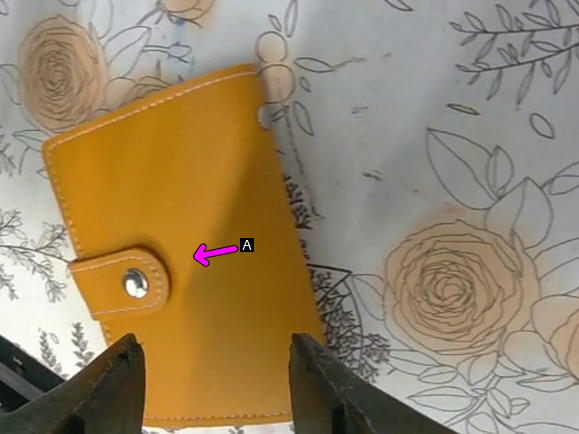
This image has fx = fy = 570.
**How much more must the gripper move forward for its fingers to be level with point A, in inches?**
1.3

